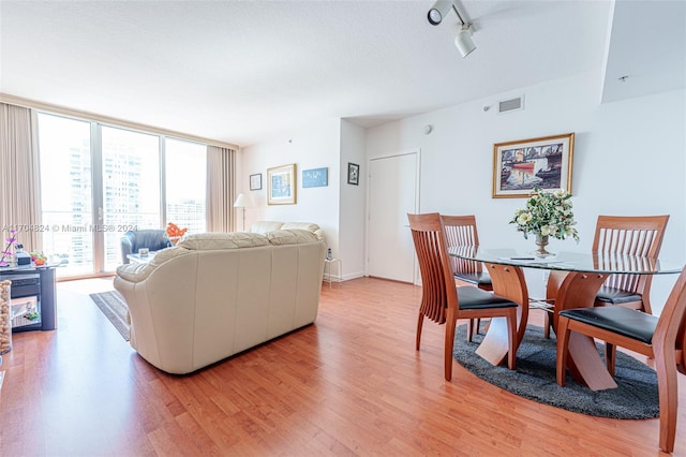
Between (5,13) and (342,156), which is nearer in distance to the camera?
(5,13)

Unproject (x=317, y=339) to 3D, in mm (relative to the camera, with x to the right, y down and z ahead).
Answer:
(-201, 886, 2262)

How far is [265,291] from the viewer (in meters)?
2.03

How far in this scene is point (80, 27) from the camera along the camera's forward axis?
85.4 inches

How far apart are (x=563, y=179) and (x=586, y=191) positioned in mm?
233

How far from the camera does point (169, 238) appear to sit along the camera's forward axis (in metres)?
3.56

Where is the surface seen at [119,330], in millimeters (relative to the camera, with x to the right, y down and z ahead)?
(-1887, 864, 2391)

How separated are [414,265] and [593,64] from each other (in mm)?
2836

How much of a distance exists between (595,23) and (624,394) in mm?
2475

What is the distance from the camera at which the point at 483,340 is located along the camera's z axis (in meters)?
2.04

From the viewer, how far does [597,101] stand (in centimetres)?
277

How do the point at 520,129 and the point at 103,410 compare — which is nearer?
the point at 103,410

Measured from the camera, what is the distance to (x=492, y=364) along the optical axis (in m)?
1.87

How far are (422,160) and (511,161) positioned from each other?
1.11m

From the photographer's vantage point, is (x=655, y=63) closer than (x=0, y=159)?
Yes

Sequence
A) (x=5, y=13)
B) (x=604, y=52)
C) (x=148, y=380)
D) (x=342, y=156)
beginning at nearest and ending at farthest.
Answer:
1. (x=148, y=380)
2. (x=5, y=13)
3. (x=604, y=52)
4. (x=342, y=156)

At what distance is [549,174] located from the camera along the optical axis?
3.02 m

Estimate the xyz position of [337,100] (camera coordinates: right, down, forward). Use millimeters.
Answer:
(-73, -1582, 3498)

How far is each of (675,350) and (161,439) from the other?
2277 millimetres

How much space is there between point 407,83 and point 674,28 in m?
1.89

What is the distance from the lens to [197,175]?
17.8ft

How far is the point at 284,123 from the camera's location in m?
4.49

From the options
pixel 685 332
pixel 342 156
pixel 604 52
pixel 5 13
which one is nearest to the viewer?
pixel 685 332
